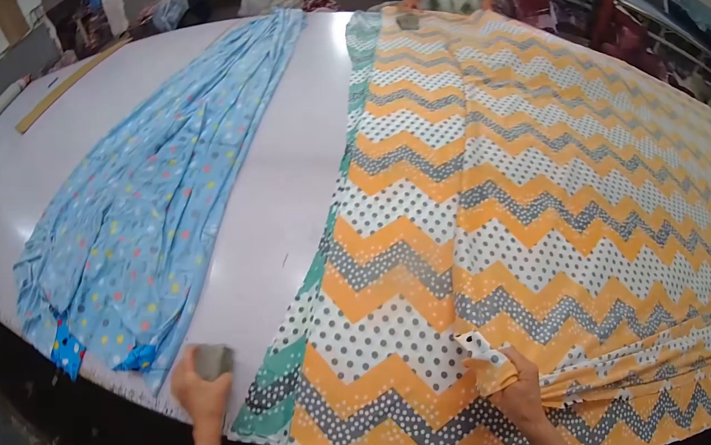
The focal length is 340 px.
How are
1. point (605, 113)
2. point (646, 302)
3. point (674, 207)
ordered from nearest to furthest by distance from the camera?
point (646, 302) < point (674, 207) < point (605, 113)

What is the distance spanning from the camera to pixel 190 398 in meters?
0.42

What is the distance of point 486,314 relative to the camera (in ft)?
1.73

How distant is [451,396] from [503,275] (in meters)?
0.25

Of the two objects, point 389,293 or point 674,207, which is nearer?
point 389,293

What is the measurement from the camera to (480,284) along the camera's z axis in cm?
58.5

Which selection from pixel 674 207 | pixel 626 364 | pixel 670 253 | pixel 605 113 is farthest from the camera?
pixel 605 113

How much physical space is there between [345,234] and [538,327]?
0.41m

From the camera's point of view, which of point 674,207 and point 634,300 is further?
point 674,207

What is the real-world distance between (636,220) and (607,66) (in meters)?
0.97

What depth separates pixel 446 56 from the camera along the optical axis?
3.761 feet

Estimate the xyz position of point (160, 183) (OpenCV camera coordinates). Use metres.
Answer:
(-0.536, -0.115, 0.819)

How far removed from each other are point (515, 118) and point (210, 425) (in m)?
1.07

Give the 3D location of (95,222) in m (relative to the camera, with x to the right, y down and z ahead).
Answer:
(-0.727, -0.017, 0.745)

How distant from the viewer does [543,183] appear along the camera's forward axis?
76.3 centimetres

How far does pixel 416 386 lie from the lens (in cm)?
50.3

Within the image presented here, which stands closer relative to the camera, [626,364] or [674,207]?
[626,364]

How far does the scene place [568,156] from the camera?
2.716 feet

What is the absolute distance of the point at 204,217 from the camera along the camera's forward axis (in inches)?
28.65

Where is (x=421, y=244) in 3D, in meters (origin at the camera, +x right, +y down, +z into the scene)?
(0.133, 0.044, 0.668)

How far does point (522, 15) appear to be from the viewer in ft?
8.04

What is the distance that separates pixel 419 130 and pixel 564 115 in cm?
54.8

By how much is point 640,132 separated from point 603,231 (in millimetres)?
691
